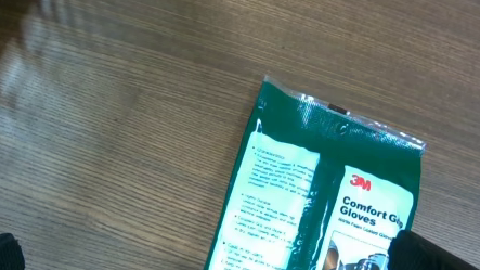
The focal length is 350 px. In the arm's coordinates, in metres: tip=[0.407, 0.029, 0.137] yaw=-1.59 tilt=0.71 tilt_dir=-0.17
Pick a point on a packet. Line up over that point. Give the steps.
Packet: pixel (320, 205)
Going straight down, the gripper lands at: (177, 230)
Gap right in the image: about 0.097 m
Gap up in the image: about 0.017 m
Image right, in the arm's axes = (cos(yaw), sin(yaw)) = (cos(-1.59), sin(-1.59)) = (-0.019, -1.000)
Image up, in the arm's axes = (-sin(yaw), cos(yaw)) = (1.000, -0.019)
Move = gap right * image right + gap up * image up = 0.097 * (-0.019, -1.000) + 0.017 * (1.000, -0.019) = (0.015, -0.097) m
Goal = tip + move = (0.407, 0.029) + (0.015, -0.097) = (0.422, -0.068) m
Length of the move = sqrt(0.015^2 + (-0.097)^2) = 0.098 m
Already lined up (within 0.02 m)? 0.098 >= 0.02, so no
